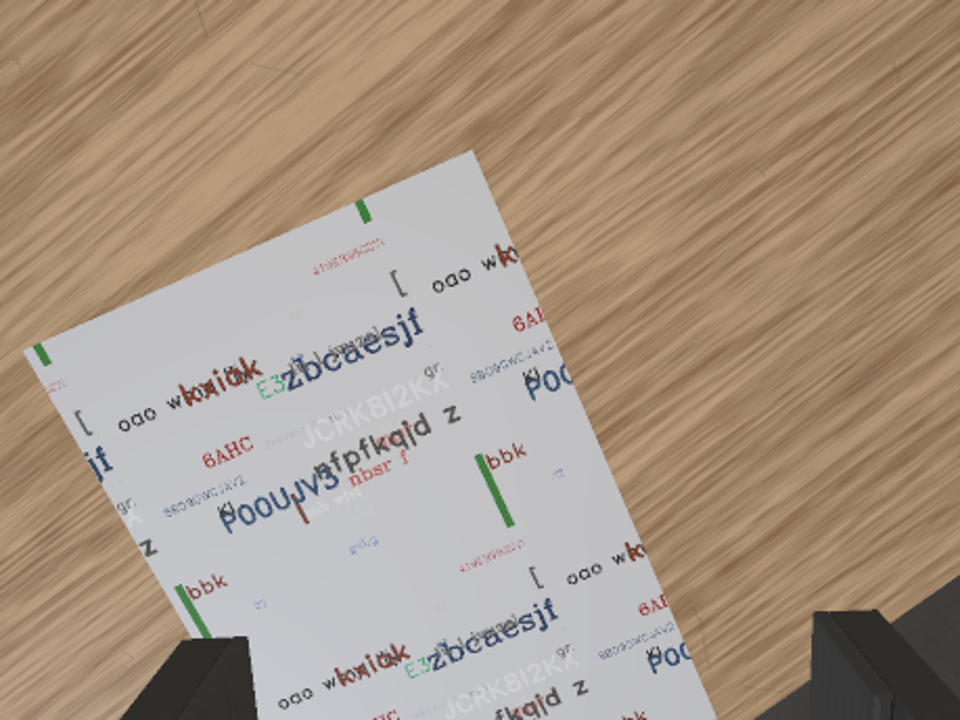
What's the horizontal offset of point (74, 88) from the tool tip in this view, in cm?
left 17.9
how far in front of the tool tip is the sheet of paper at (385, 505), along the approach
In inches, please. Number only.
10.4
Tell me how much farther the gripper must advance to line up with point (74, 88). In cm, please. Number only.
25.9
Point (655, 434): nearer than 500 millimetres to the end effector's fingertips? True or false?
True.
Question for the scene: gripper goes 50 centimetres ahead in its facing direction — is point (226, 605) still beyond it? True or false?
False.
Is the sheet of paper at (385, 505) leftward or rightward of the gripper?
left
